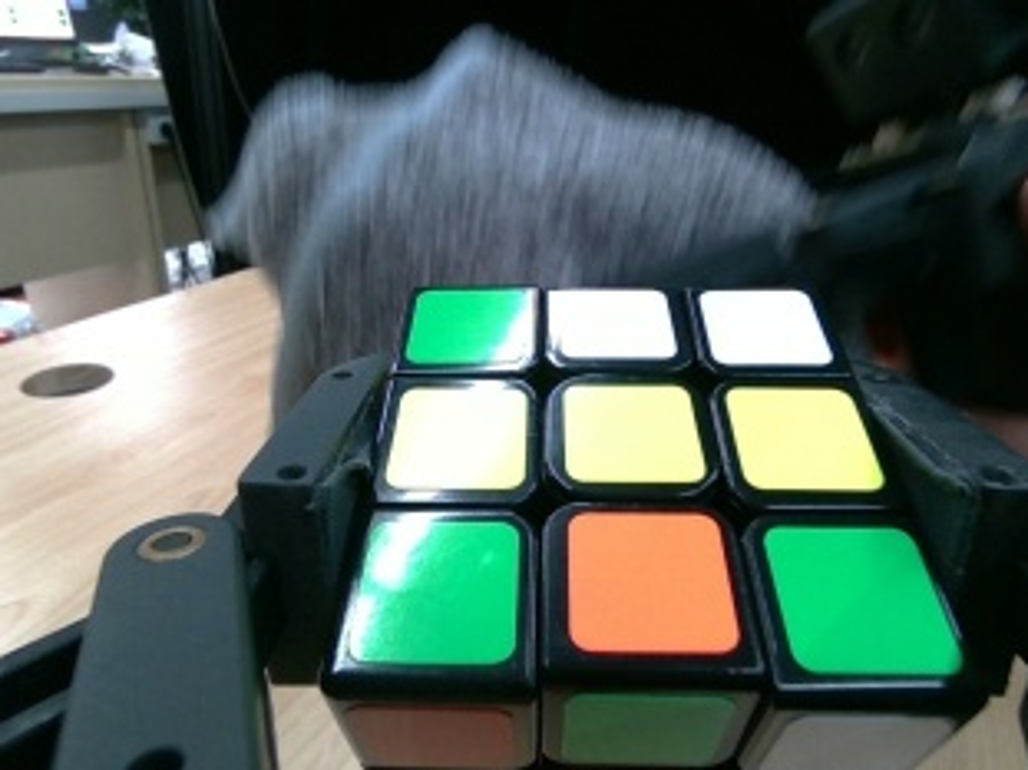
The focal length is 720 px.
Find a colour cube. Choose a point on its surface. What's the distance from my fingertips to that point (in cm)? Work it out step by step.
Where the fingertips would meet: pixel (600, 437), depth ≈ 11.2 cm
Colour cube: pixel (646, 613), depth ≈ 6.9 cm
Forward = object depth - fingertip depth = 6.9 - 11.2 = -4.3 cm
Right of the fingertips ≈ 0.0 cm
Down from the fingertips ≈ 1.4 cm
Distance = √(forward² + right² + down²) = √((-4.3)² + 0.0² + 1.4²) = 4.5 cm
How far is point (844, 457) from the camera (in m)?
0.083
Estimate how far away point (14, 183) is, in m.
1.464
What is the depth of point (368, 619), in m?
0.071
